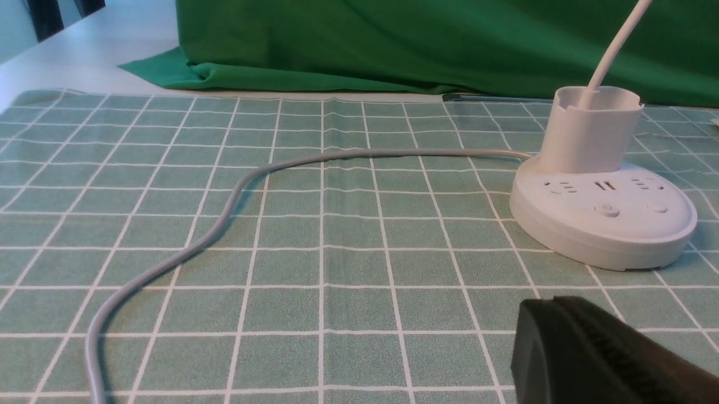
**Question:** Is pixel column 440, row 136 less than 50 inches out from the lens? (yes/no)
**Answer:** Yes

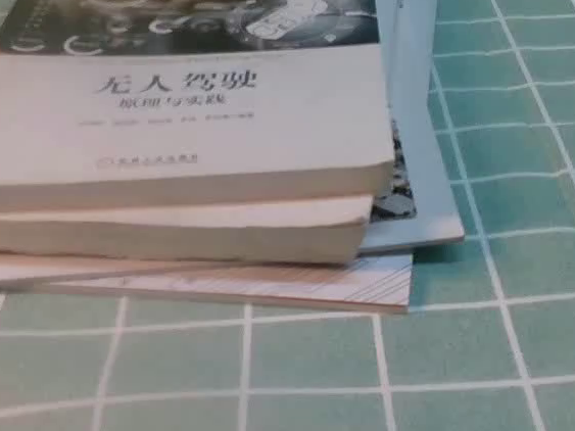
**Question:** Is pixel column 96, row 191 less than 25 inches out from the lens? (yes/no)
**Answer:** Yes

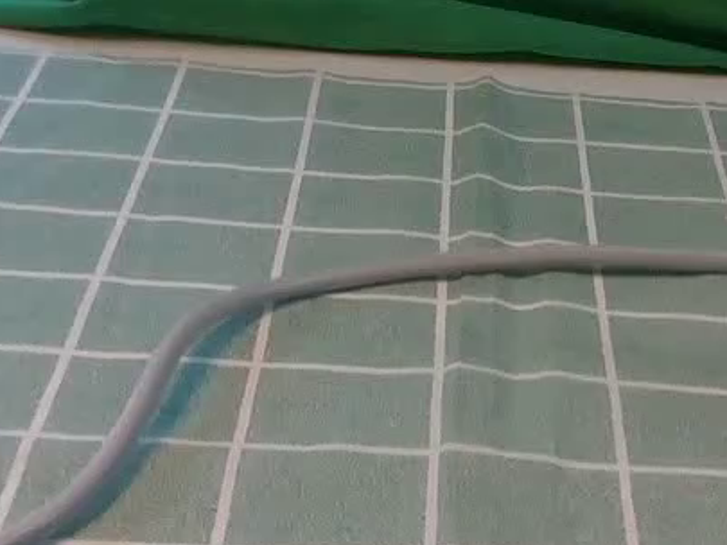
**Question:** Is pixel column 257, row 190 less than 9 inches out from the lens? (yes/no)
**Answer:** No

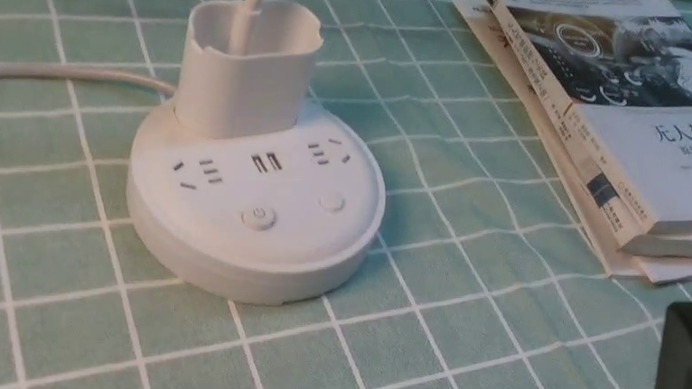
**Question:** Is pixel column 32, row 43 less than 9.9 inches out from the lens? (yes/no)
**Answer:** No

